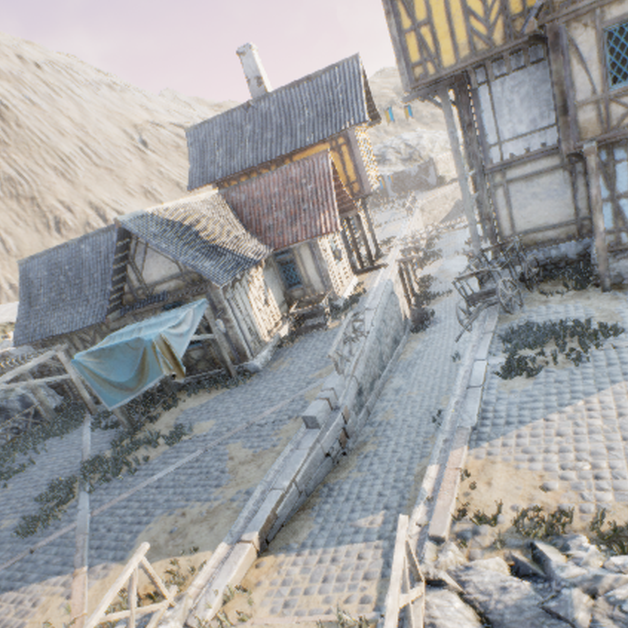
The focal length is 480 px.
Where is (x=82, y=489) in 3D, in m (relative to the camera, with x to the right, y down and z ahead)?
(-6.50, 5.01, 13.27)

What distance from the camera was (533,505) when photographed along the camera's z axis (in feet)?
22.8

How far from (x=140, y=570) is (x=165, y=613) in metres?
1.90

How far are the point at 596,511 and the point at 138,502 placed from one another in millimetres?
10049

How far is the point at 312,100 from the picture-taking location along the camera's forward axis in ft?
83.3

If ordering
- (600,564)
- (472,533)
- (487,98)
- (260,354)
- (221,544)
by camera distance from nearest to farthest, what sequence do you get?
(600,564) → (472,533) → (221,544) → (487,98) → (260,354)

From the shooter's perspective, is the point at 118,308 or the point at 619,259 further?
the point at 118,308

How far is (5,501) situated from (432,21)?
19157 mm

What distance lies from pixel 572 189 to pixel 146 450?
15.6 metres

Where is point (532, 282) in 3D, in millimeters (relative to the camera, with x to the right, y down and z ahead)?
(7138, -933, 15316)

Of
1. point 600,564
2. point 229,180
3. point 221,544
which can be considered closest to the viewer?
point 600,564

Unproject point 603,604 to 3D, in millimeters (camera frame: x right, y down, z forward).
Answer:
(3421, 3430, 4981)

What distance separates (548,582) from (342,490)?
17.2 ft

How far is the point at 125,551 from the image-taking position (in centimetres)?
972

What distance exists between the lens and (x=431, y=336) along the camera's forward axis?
76.2 feet

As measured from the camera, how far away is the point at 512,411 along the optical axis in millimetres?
9509

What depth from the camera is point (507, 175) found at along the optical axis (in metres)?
16.0

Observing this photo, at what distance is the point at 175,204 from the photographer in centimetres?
1976

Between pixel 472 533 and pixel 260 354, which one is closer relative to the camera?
pixel 472 533

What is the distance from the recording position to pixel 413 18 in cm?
1508

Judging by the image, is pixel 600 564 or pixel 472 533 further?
pixel 472 533

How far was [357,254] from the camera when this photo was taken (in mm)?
26851

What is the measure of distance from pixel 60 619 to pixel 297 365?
10.00 m
